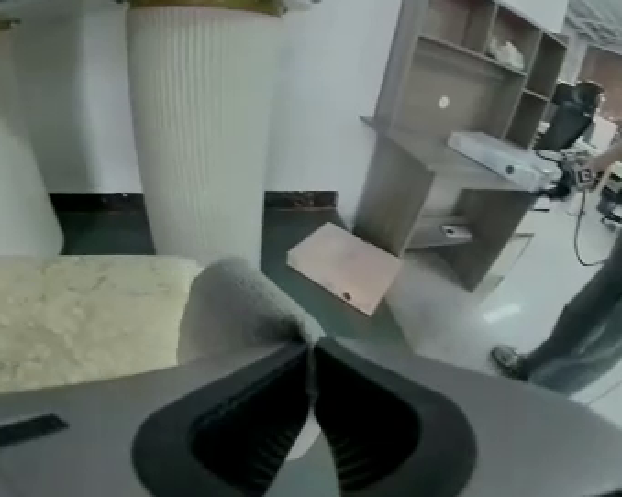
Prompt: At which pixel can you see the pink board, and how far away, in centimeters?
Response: (344, 263), 95.2 centimeters

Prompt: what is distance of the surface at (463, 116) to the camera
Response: around 115.6 centimeters

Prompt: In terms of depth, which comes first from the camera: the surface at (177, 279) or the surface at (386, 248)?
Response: the surface at (177, 279)

